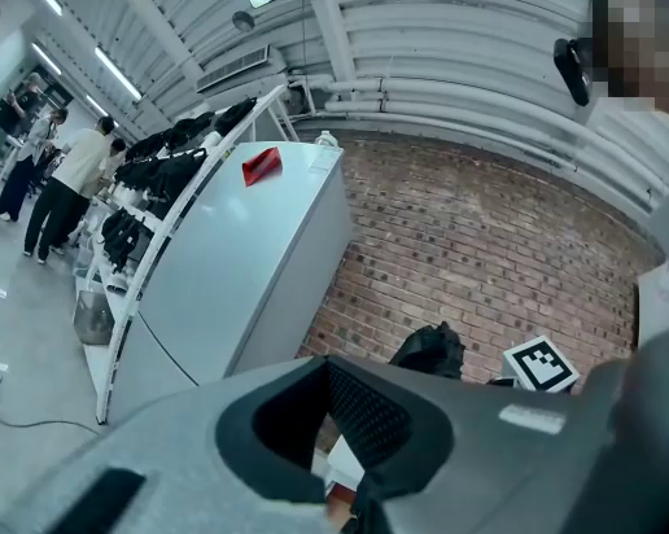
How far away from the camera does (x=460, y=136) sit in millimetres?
1196

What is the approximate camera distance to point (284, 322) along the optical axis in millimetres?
670

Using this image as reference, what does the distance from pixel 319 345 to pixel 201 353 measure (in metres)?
0.649

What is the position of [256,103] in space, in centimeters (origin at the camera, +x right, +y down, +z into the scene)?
(-40.4, -87.0, 79.2)

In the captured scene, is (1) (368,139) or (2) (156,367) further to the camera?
(1) (368,139)

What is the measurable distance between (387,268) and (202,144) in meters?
1.299

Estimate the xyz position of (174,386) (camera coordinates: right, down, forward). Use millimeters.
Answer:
(-472, 367, 425)

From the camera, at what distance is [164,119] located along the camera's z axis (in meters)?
2.702

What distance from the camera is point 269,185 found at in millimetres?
596

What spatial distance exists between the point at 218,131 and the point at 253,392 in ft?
3.774

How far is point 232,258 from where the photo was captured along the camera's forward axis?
531mm

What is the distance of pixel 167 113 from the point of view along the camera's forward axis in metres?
2.506

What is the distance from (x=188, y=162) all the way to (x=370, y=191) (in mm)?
1072

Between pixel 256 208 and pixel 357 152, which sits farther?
pixel 357 152

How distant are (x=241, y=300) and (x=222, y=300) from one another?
67 mm

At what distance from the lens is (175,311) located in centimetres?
50.8

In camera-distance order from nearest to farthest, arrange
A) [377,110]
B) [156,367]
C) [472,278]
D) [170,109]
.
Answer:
[156,367] → [472,278] → [377,110] → [170,109]

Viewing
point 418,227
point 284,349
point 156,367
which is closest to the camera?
point 156,367

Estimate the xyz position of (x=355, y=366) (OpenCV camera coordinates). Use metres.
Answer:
(0.012, 0.052, 0.096)

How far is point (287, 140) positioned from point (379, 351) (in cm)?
136.6

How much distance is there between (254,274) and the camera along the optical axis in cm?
50.2

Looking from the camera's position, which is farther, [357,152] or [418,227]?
[357,152]

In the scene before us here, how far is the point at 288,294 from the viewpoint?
62.3 cm
